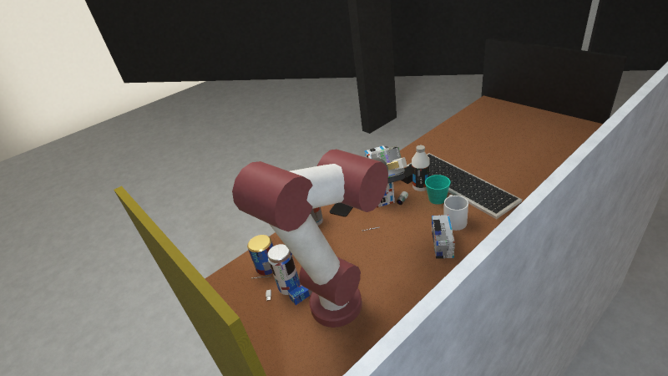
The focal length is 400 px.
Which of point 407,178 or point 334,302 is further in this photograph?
point 407,178

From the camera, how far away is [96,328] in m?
2.27

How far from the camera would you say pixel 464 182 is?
1455mm

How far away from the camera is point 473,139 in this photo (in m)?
1.72

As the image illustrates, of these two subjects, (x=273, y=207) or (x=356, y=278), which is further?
(x=356, y=278)

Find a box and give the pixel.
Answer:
[442, 236]

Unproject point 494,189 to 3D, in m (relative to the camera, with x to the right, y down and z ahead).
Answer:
(0.564, 0.005, 1.400)

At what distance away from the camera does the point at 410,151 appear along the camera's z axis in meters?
1.71

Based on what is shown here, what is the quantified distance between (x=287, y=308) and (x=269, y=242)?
20.1cm

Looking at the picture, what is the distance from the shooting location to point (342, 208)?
145.0 centimetres

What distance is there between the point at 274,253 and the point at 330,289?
0.698ft

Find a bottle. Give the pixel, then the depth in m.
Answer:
(420, 169), 1.422 m

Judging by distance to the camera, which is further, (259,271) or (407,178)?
(407,178)

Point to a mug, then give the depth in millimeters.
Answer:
[457,215], 1253 millimeters

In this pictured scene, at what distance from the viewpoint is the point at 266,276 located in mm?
1243

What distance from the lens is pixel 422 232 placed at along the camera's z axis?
1302mm

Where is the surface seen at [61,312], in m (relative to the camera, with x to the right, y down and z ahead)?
(-1.621, 0.743, 2.402)

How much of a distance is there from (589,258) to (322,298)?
2.369 feet

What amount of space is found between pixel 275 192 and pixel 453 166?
100.3cm

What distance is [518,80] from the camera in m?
1.85
